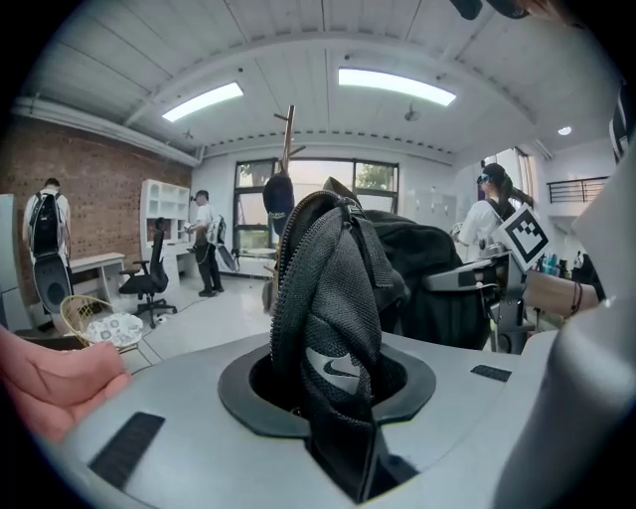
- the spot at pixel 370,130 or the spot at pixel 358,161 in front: The spot at pixel 370,130.
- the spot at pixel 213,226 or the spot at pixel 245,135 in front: The spot at pixel 213,226.
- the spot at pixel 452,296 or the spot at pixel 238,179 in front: The spot at pixel 452,296.
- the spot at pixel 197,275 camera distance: 2.62 m.
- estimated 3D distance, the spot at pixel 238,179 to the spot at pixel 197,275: 2.27 m.
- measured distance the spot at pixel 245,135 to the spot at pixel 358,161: 2.28 m.
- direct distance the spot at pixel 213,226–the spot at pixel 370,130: 2.97 m.
